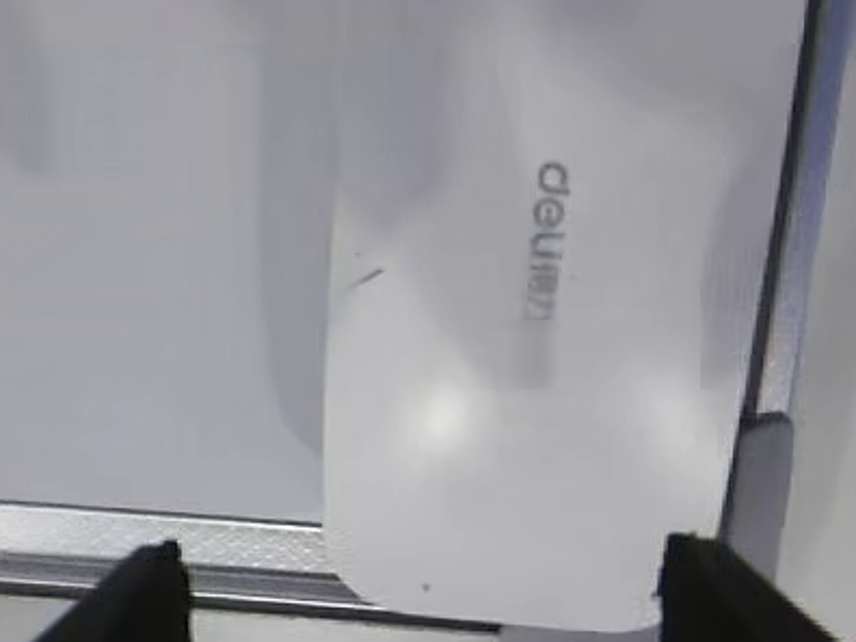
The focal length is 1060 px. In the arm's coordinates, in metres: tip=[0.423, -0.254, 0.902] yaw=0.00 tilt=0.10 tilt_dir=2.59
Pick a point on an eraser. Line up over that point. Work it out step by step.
Eraser: pixel (532, 314)
Going straight down, the gripper lands at: (437, 438)
Offset right in the picture ≈ 0.014 m
Offset up in the picture ≈ 0.020 m
Picture right, in the arm's axes = (cos(yaw), sin(yaw)) = (cos(0.00), sin(0.00)) = (1.000, 0.000)
Picture up, in the arm's axes = (-sin(yaw), cos(yaw)) = (0.000, 1.000)
Move = offset right · picture right + offset up · picture up = 0.014 · (1.000, 0.000) + 0.020 · (0.000, 1.000) = (0.014, 0.020) m
Goal = tip + move = (0.423, -0.254) + (0.014, 0.020) = (0.437, -0.234) m
Length of the move = √(0.014² + 0.020²) = 0.024 m
Already lined up (within 0.02 m)? 0.024 ≥ 0.02, so no
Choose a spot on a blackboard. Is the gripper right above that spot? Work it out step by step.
Blackboard: pixel (33, 228)
Going straight down, the gripper lands at: (437, 438)
Offset right in the picture ≈ -0.075 m
Offset up in the picture ≈ 0.023 m
Picture right, in the arm's axes = (cos(yaw), sin(yaw)) = (cos(0.00), sin(0.00)) = (1.000, 0.000)
Picture up, in the arm's axes = (-sin(yaw), cos(yaw)) = (0.000, 1.000)
Move = offset right · picture right + offset up · picture up = -0.075 · (1.000, 0.000) + 0.023 · (0.000, 1.000) = (-0.075, 0.023) m
Goal = tip + move = (0.423, -0.254) + (-0.075, 0.023) = (0.348, -0.231) m
Length of the move = √((-0.075)² + 0.023²) = 0.078 m
Lined up (within 0.02 m)? 0.078 ≥ 0.02, so no
